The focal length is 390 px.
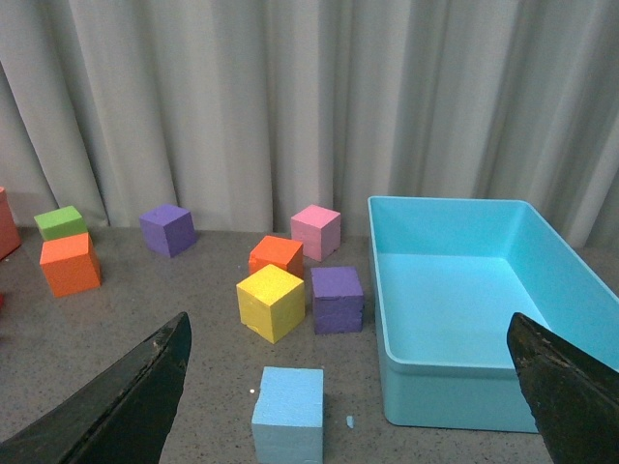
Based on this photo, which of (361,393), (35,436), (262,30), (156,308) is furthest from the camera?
(262,30)

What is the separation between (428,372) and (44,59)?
672 mm

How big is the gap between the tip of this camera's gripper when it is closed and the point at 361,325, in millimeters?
392

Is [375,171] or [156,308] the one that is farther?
[375,171]

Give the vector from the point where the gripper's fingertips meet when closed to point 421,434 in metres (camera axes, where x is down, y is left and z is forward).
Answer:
(0.166, -0.098, 0.263)

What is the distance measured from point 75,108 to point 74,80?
0.05 meters

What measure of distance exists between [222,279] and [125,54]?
0.36 meters

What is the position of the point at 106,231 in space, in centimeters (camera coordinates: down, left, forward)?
(-0.9, 37.8, 71.4)

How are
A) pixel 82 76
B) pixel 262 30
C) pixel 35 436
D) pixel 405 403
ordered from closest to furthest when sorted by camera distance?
pixel 35 436 < pixel 405 403 < pixel 262 30 < pixel 82 76

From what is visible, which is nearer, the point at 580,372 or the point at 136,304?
the point at 580,372

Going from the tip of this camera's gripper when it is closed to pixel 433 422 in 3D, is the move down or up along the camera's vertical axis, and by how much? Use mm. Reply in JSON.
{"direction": "down", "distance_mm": 153}

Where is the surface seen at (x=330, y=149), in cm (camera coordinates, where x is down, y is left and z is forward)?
(-14.2, -3.3, 62.6)

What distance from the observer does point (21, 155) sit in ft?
2.16

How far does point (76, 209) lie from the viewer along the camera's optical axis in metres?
0.70

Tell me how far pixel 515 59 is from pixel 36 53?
712 millimetres

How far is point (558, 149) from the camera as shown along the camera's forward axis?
1.989 feet

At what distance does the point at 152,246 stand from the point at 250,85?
0.31 meters

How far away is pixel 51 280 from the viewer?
53.0cm

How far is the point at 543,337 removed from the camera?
0.285 feet

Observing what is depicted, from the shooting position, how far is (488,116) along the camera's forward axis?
0.58 meters

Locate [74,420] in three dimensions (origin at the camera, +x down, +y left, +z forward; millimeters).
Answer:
(31, 39, 63)

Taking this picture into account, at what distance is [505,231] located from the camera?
600 millimetres

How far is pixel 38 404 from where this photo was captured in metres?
0.40

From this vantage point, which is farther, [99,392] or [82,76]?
[82,76]

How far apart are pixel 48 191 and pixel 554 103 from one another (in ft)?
2.85

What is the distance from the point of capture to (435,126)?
0.65 meters

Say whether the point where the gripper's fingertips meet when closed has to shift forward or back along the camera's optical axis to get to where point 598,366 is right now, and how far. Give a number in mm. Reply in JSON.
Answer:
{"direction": "back", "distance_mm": 23}
